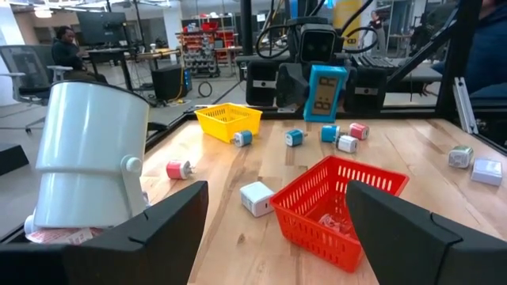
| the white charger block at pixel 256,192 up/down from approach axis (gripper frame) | 13 centimeters down |
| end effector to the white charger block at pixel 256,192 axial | 22 centimeters |
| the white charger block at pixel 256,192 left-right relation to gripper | Left |
